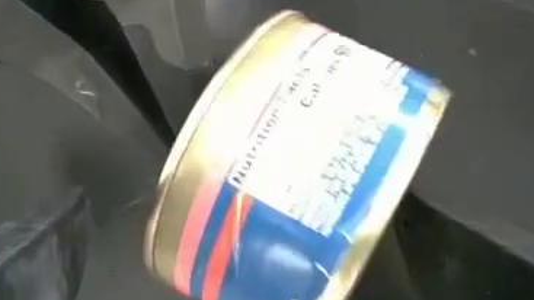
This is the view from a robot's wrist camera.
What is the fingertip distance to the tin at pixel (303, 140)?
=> 2.1cm
